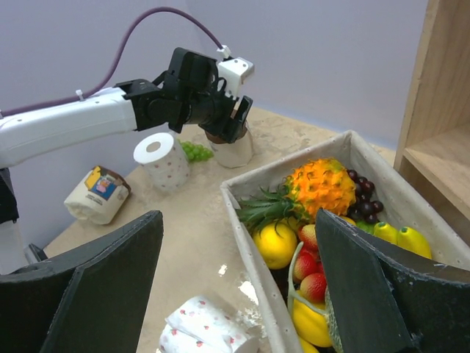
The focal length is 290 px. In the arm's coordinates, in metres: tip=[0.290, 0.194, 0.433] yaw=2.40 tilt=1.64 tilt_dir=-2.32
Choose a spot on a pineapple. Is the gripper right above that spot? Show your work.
Pineapple: pixel (320, 184)
Going straight down, the gripper lands: below the picture
Error right in the picture ≈ 0.065 m
Error up in the picture ≈ 0.197 m
Picture right, in the arm's axes = (cos(yaw), sin(yaw)) = (cos(2.40), sin(2.40)) = (-0.737, 0.675)
Picture up, in the arm's axes = (-sin(yaw), cos(yaw)) = (-0.675, -0.737)
Move = error right × picture right + error up × picture up = 0.065 × (-0.737, 0.675) + 0.197 × (-0.675, -0.737) = (-0.181, -0.101) m
Target = tip + move = (0.290, 0.194) + (-0.181, -0.101) = (0.109, 0.093) m
Length of the move = √((-0.181)² + (-0.101)²) = 0.207 m
Lined up (within 0.02 m)? 0.207 ≥ 0.02, so no
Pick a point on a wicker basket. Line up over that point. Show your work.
Wicker basket: pixel (407, 209)
Going straight down, the gripper lands: below the picture
Error right in the picture ≈ 0.178 m
Error up in the picture ≈ 0.162 m
Picture right, in the arm's axes = (cos(yaw), sin(yaw)) = (cos(2.40), sin(2.40)) = (-0.737, 0.675)
Picture up, in the arm's axes = (-sin(yaw), cos(yaw)) = (-0.675, -0.737)
Move = error right × picture right + error up × picture up = 0.178 × (-0.737, 0.675) + 0.162 × (-0.675, -0.737) = (-0.241, 0.001) m
Target = tip + move = (0.290, 0.194) + (-0.241, 0.001) = (0.049, 0.195) m
Length of the move = √((-0.241)² + 0.001²) = 0.241 m
Already lined up (within 0.02 m)? 0.241 ≥ 0.02, so no
